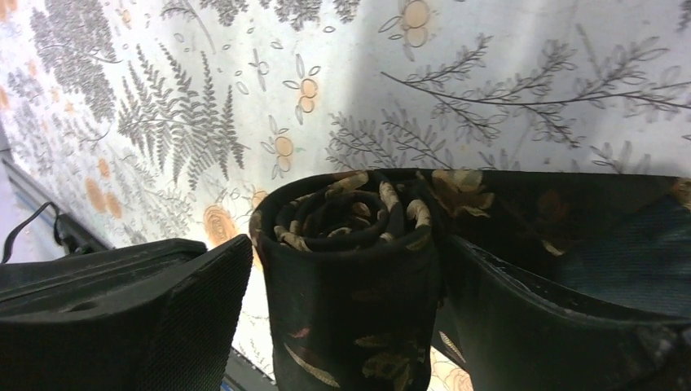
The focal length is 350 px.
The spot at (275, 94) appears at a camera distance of 18 cm.
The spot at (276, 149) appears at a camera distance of 20 cm.
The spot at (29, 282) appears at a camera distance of 10 cm.
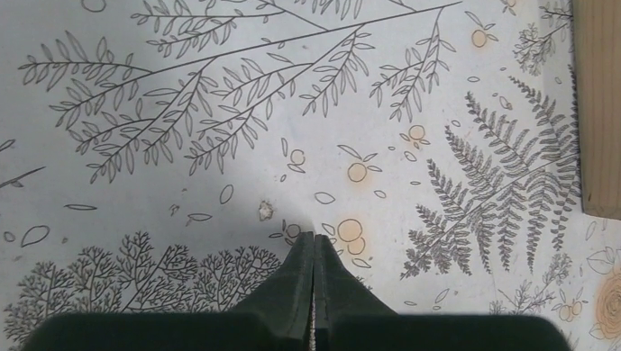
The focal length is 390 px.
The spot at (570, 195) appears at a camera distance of 21 cm.
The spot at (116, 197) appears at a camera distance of 13 cm.
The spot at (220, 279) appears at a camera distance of 14 cm.
